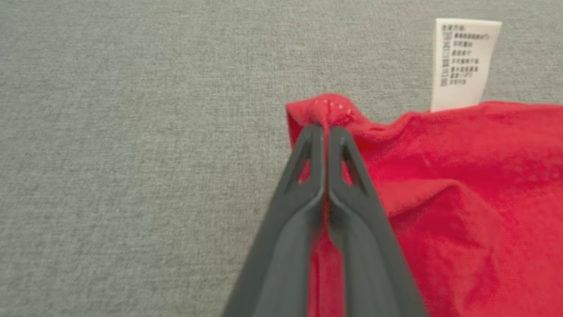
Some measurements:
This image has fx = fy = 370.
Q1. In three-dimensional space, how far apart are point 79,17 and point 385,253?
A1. roughly 21.9 cm

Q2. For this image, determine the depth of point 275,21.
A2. roughly 20.9 cm

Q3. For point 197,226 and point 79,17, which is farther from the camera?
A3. point 79,17

